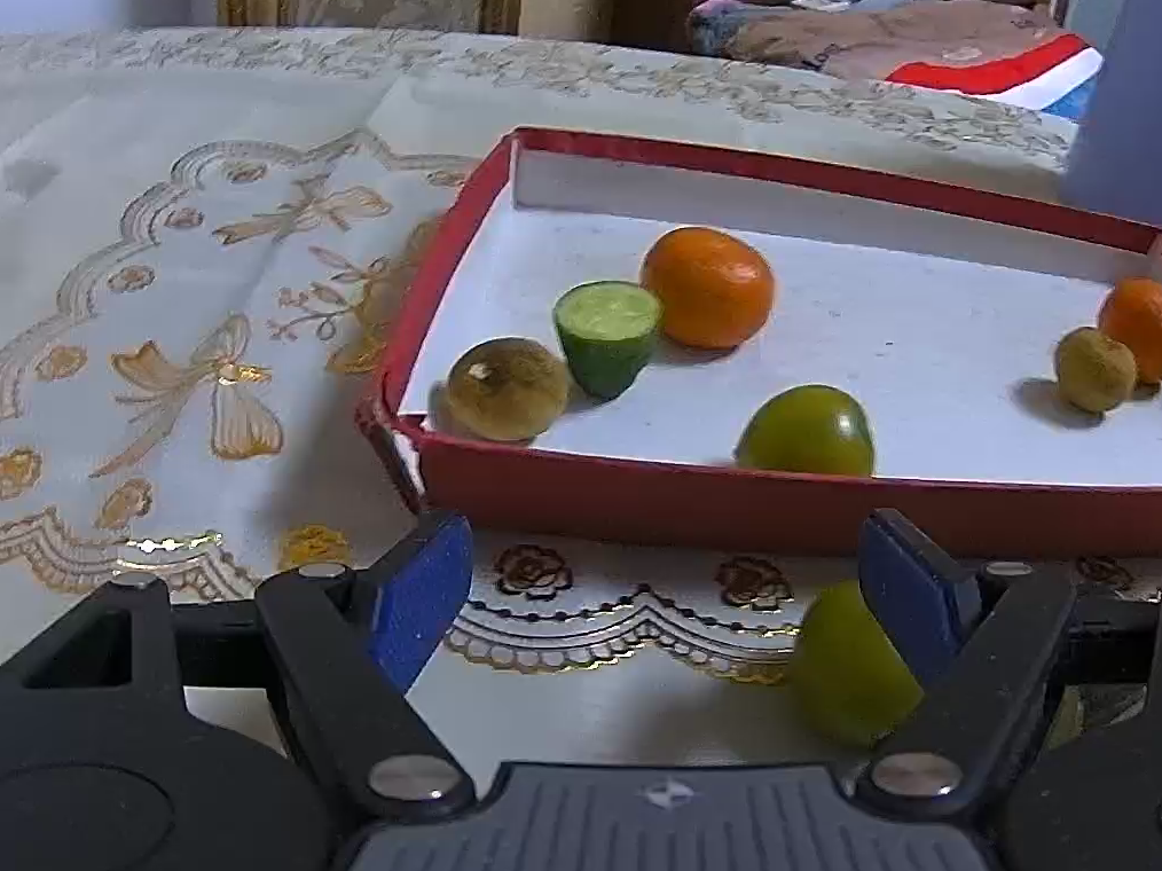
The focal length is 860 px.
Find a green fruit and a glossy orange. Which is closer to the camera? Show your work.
Green fruit: pixel (811, 428), depth ≈ 20.9 cm
Glossy orange: pixel (716, 288), depth ≈ 27.0 cm
Depths: 20.9 < 27.0
Answer: green fruit
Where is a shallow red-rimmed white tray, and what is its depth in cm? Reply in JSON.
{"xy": [926, 298], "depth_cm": 33.7}
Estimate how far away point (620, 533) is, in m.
0.201
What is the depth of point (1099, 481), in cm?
25.0
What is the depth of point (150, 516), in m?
0.176
